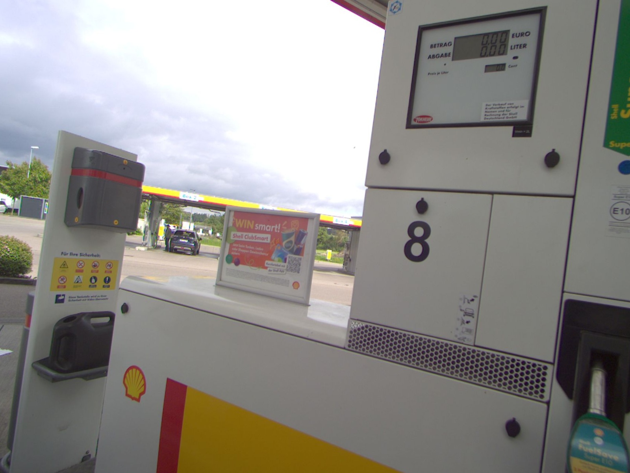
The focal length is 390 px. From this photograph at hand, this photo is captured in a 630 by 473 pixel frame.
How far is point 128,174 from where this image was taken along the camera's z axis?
204 cm

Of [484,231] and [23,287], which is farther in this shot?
[484,231]

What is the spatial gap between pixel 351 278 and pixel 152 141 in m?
23.1

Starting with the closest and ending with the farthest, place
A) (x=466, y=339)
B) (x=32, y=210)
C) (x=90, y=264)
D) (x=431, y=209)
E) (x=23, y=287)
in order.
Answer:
(x=23, y=287), (x=466, y=339), (x=90, y=264), (x=431, y=209), (x=32, y=210)

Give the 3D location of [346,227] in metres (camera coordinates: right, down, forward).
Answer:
(2.35, -0.64, 28.89)

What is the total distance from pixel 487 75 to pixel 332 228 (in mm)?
31112

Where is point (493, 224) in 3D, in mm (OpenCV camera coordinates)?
(11387, -723, 24681)

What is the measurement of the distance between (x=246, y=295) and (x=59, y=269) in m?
5.82

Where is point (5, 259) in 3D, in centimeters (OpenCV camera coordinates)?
(-632, 47, 795)

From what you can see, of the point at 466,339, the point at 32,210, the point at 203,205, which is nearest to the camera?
the point at 466,339

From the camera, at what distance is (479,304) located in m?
19.3

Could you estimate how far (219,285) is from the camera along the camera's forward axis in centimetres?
1364

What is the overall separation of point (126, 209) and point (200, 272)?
49.3ft

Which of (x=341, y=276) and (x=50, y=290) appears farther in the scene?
(x=341, y=276)

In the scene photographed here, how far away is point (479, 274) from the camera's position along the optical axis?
27440 millimetres

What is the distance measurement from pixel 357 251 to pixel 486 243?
8.64 meters

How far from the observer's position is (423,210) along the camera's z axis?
33446 mm

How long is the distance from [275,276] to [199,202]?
10754 mm

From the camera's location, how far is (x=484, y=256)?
89.7 ft

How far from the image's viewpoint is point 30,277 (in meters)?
8.58

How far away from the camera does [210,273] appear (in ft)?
54.5

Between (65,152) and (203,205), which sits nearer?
(65,152)

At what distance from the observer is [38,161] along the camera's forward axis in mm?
49010
